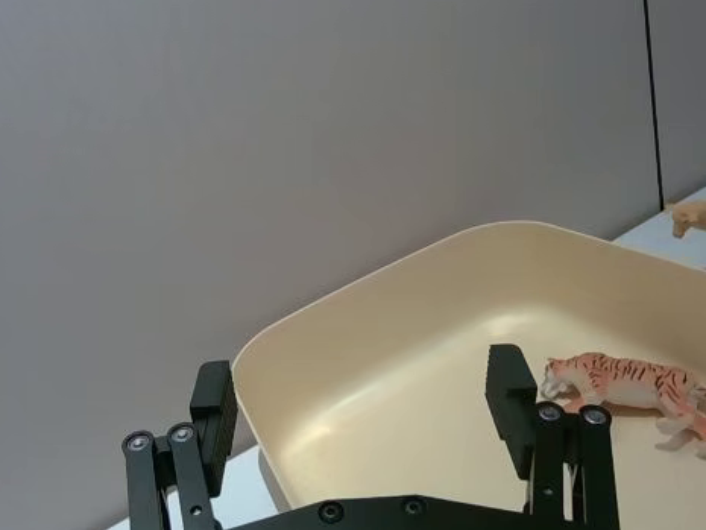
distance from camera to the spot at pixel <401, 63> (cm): 40.5
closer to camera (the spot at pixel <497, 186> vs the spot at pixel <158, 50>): spot at pixel <158, 50>
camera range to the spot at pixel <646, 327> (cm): 38.3
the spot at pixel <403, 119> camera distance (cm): 41.7
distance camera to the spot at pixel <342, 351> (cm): 40.4
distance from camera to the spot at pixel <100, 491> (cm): 37.4
